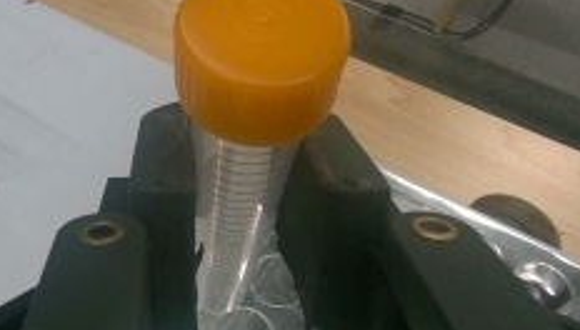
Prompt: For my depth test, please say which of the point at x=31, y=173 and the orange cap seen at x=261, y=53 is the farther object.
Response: the point at x=31, y=173

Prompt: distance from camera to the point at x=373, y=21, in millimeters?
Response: 1591 millimeters

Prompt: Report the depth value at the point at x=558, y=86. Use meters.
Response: 1.496 meters

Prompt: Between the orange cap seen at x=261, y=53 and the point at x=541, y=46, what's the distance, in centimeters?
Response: 171.4 centimeters

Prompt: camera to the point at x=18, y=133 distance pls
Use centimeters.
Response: 29.4 centimeters

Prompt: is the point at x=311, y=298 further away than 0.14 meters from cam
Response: no

